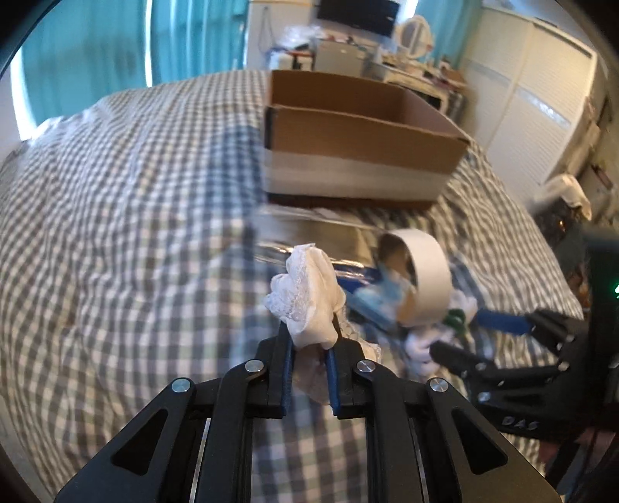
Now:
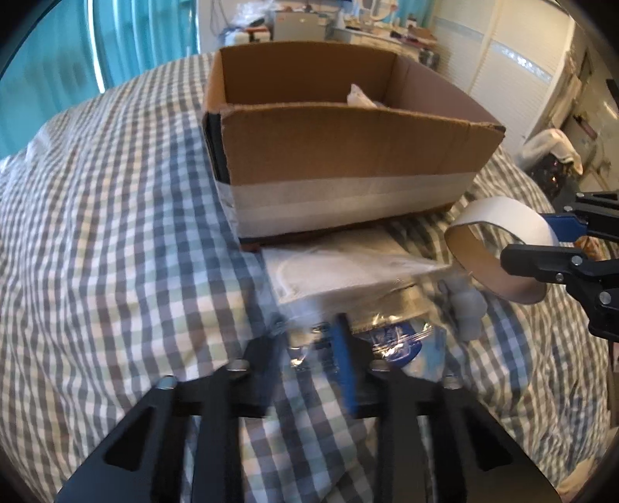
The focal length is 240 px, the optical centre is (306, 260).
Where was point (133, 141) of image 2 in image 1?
[193, 126]
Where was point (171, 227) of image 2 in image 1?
[219, 183]
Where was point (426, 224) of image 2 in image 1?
[408, 216]
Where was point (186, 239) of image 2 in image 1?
[229, 191]
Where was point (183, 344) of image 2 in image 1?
[214, 243]
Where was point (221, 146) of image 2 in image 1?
[272, 125]
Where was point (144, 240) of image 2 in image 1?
[197, 187]
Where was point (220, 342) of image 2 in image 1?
[241, 248]
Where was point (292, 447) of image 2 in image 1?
[274, 329]
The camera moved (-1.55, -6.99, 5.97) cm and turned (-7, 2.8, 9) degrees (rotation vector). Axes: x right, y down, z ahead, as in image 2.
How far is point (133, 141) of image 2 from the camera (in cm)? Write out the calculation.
In image 1: (193, 126)
Lens distortion: too large to triangulate
Depth ≈ 20.5 cm
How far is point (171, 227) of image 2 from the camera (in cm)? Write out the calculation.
In image 1: (219, 183)
Lens distortion: too large to triangulate
Depth ≈ 16.3 cm
